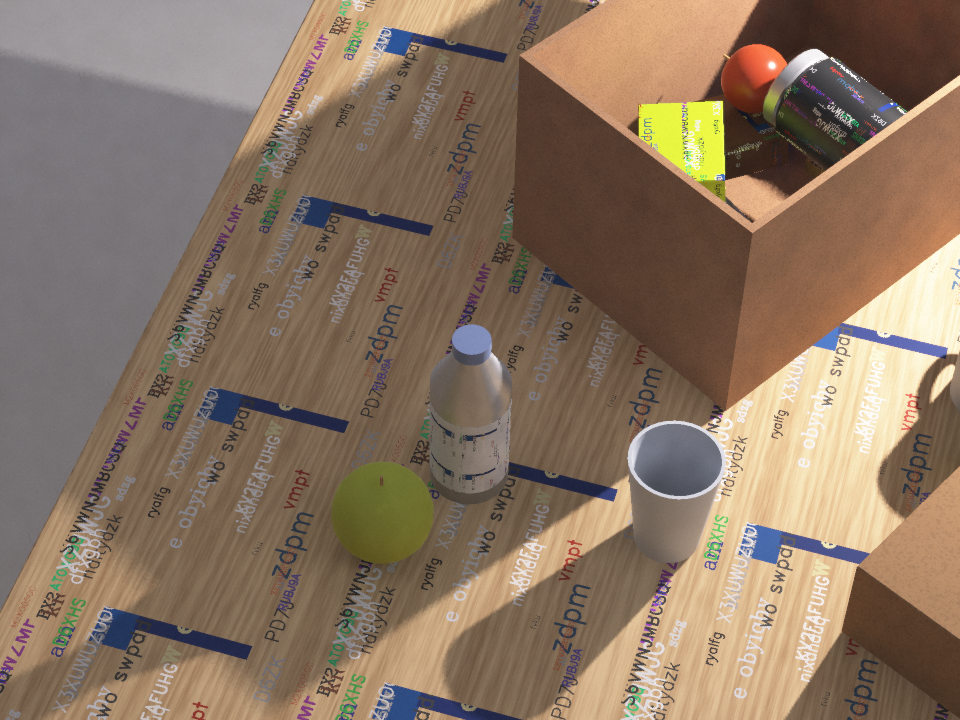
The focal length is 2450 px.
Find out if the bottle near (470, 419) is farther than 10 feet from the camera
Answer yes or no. no
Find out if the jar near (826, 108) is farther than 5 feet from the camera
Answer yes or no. yes
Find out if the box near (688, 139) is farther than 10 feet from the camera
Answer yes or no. no
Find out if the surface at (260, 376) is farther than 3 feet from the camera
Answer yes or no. yes
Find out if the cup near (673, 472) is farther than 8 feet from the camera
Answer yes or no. no
